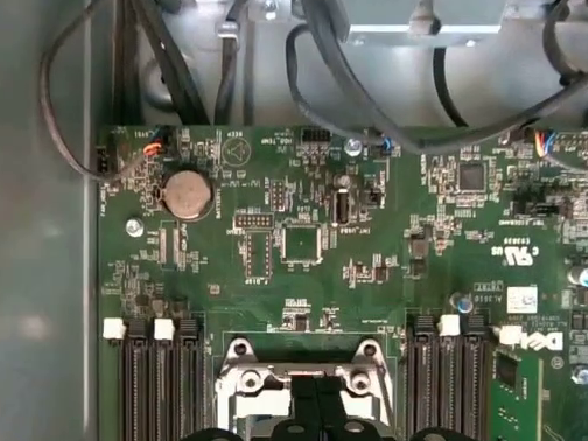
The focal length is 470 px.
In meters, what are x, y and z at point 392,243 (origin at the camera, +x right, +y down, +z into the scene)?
(0.043, 0.010, 0.201)

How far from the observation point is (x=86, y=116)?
0.630 ft

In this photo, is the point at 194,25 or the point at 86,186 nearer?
the point at 86,186

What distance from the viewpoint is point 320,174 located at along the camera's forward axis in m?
0.201

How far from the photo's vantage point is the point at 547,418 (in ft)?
0.664

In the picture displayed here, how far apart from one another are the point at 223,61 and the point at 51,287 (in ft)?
0.404

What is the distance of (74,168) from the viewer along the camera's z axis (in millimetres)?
171

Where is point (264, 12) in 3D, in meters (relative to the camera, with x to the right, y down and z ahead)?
(-0.014, -0.096, 0.211)

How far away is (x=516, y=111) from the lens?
21.4cm

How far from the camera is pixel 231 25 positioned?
21.0cm

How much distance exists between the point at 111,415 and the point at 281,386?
0.076m

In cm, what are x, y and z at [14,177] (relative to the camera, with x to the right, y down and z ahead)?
(-8.9, -1.4, 14.5)

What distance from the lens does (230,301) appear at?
0.660 ft

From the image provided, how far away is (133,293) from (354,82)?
0.129 metres

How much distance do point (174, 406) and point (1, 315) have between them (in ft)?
0.286

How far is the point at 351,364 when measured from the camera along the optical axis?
0.197 meters

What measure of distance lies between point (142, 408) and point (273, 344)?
0.207 ft

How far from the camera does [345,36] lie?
0.124 metres

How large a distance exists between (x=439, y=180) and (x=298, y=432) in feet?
0.421
